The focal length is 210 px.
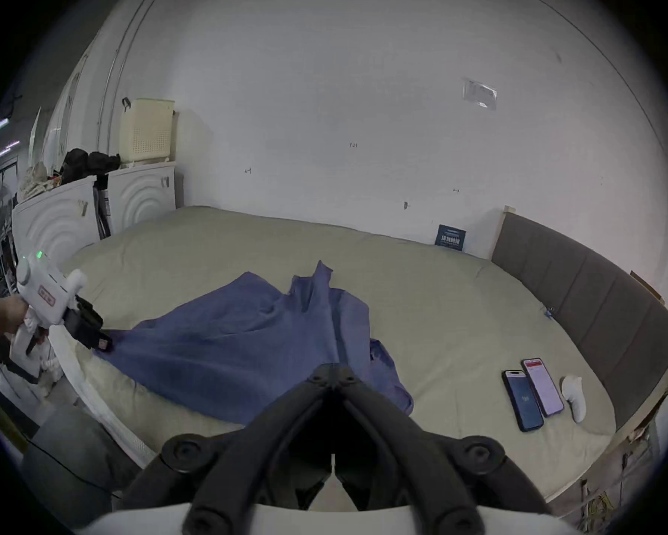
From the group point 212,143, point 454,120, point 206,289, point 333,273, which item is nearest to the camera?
point 206,289

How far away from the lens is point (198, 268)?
0.539 metres

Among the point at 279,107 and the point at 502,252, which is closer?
the point at 502,252

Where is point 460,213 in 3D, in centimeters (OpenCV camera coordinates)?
(72.2, -31.3, 105.5)

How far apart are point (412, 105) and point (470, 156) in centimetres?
41.9

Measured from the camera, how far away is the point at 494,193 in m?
0.957

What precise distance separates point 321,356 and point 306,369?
1.35 inches

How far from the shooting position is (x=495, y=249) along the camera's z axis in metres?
0.974

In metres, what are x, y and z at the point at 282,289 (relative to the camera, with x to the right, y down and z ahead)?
(-0.127, 0.053, 0.507)

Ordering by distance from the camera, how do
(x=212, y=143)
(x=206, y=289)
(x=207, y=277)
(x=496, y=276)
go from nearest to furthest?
(x=206, y=289)
(x=207, y=277)
(x=496, y=276)
(x=212, y=143)

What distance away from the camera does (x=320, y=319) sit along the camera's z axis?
384 mm

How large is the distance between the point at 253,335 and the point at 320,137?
109.4 centimetres

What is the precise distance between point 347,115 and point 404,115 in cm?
30.7

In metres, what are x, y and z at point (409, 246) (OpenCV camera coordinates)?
(0.377, -0.107, 1.012)

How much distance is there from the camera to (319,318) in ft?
1.268

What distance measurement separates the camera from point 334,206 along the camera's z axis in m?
1.180

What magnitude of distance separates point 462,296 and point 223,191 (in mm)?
1469

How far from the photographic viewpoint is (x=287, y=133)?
105.3 centimetres

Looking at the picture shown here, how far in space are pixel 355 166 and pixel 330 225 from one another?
0.357 meters

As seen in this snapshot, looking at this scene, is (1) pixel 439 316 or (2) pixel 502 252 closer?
(1) pixel 439 316

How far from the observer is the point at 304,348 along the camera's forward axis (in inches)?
12.72

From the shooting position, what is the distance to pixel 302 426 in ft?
0.199

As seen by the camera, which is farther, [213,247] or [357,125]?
[357,125]
